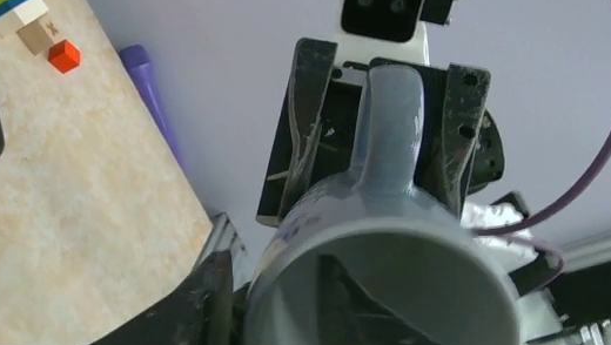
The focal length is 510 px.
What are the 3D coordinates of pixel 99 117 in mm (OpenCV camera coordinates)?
(-266, -70, 640)

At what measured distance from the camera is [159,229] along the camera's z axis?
675mm

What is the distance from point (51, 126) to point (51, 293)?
0.194 meters

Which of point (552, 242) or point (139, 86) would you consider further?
point (552, 242)

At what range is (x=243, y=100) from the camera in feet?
2.719

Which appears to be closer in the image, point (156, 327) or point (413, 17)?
point (156, 327)

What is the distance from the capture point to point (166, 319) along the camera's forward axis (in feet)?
0.292

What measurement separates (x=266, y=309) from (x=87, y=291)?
1.373 feet

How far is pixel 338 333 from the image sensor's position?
93 millimetres

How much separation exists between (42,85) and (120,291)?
0.246m

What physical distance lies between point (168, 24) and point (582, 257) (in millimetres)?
798

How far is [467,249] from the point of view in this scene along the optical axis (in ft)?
0.418

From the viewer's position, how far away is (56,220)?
1.600ft

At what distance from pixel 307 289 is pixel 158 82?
0.741 m

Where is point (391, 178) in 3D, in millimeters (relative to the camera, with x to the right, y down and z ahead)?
(24, 2, 146)

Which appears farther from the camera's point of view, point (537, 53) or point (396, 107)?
point (537, 53)

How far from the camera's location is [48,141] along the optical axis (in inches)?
20.67

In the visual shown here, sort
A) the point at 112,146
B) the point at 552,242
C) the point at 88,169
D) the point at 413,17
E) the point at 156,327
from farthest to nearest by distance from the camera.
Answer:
1. the point at 552,242
2. the point at 112,146
3. the point at 88,169
4. the point at 413,17
5. the point at 156,327

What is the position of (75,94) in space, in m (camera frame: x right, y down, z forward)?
(-0.283, -0.096, 0.610)

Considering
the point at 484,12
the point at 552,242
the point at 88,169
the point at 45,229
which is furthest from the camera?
the point at 552,242

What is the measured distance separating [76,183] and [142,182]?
0.143 m

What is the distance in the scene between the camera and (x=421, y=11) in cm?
28.4

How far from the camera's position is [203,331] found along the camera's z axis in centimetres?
8.8
